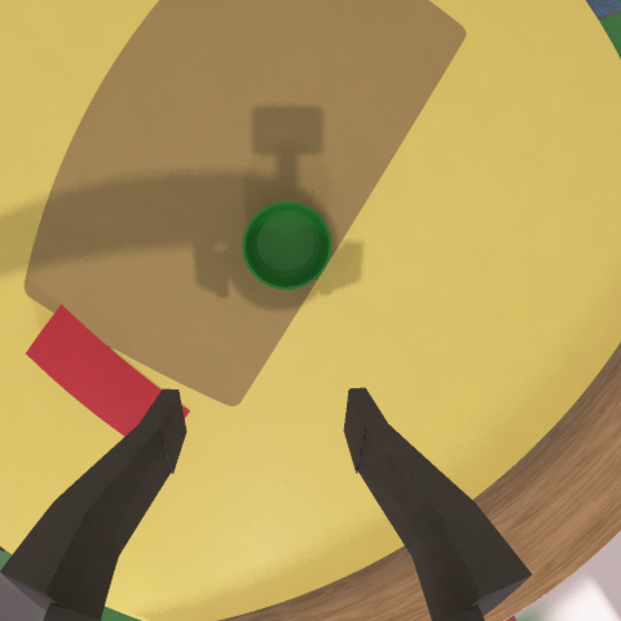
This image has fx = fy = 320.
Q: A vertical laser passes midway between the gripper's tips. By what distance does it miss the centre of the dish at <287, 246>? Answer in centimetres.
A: 5.2 cm
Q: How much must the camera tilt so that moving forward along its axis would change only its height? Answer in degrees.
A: 21 deg
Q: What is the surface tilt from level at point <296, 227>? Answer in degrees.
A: 1 deg
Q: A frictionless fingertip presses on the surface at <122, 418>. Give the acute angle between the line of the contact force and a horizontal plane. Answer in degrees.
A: 57 deg
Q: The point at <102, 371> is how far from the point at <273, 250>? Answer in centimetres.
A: 17.9 cm
